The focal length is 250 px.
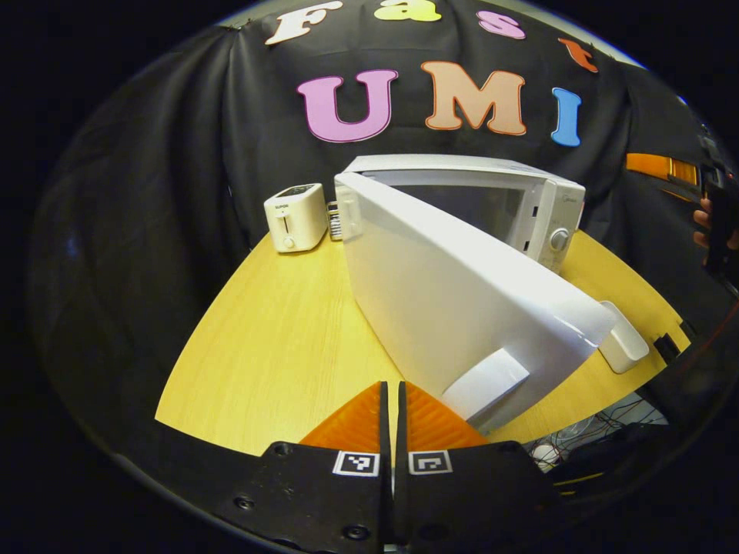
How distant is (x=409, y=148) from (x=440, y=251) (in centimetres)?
67.0

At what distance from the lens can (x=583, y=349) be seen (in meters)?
0.06

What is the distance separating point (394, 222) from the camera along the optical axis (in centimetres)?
17.7

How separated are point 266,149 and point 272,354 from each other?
70.8cm

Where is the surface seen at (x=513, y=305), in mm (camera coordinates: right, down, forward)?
(62, 14, 93)

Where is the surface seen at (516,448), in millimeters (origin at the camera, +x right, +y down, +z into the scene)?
(52, 73, 57)

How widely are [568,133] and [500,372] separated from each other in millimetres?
980

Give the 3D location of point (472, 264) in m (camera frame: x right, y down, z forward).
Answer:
(0.050, -0.007, 0.114)

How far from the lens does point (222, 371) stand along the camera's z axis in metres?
0.31

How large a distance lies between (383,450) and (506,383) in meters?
0.07

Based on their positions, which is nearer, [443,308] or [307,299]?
[443,308]

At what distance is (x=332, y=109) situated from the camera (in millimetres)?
576

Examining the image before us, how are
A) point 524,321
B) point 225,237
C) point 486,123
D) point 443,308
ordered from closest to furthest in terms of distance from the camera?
point 524,321
point 443,308
point 486,123
point 225,237

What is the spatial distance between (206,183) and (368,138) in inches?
21.24

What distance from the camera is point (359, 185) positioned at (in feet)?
0.78

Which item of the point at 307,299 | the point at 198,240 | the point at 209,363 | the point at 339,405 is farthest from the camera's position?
the point at 198,240

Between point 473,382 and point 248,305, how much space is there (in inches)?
17.90

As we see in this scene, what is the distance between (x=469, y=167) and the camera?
296 millimetres

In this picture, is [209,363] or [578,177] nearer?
[209,363]

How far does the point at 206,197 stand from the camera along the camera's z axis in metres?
0.63

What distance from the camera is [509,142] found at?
1.918ft

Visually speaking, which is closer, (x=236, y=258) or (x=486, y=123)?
(x=486, y=123)

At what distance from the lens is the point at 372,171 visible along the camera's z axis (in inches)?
12.01
